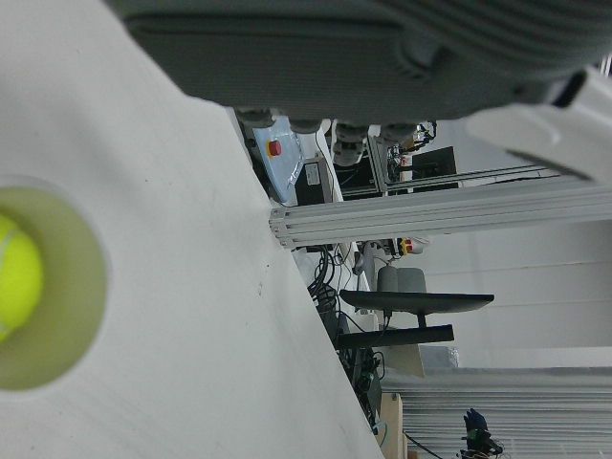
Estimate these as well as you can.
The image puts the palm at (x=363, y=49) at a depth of 0.076 m.
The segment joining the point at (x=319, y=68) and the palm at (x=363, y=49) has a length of 0.010 m.
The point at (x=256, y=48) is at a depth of 0.080 m.
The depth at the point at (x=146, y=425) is 0.360 m.
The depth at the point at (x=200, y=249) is 0.452 m.
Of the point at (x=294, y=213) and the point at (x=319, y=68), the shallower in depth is the point at (x=319, y=68).
